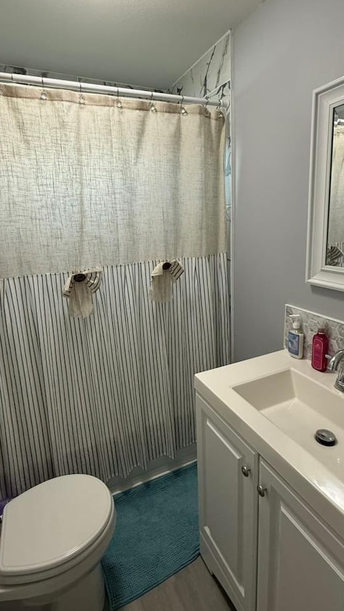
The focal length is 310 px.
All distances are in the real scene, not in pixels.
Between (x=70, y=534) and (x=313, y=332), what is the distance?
3.81 ft

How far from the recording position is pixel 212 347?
73.3 inches

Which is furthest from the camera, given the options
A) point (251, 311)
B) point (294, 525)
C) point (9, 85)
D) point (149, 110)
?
point (251, 311)

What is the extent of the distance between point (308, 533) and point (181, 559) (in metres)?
0.95

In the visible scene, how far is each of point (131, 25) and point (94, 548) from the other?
216cm

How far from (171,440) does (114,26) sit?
219cm

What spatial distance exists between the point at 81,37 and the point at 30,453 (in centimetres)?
206

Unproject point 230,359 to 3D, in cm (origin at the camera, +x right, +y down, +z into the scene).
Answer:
(36, 32, 195)

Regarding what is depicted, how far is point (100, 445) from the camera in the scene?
1731mm

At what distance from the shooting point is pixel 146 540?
1.59m

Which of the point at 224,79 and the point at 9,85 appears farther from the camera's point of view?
the point at 224,79

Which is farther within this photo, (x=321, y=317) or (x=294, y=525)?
(x=321, y=317)

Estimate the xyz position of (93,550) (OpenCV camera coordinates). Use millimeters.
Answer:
(-267, 832, 1145)

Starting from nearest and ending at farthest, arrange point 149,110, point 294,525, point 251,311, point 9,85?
point 294,525 < point 9,85 < point 149,110 < point 251,311

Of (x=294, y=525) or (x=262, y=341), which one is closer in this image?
(x=294, y=525)

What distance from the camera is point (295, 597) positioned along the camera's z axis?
0.88m

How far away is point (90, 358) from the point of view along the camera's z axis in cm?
159

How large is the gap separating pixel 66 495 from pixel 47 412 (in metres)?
0.39

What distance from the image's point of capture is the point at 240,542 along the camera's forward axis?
112cm

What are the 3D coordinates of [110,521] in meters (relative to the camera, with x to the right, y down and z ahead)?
(-0.22, 0.78, 1.22)

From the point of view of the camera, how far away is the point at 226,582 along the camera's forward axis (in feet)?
4.16

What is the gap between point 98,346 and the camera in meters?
1.60

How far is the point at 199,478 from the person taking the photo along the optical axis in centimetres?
135
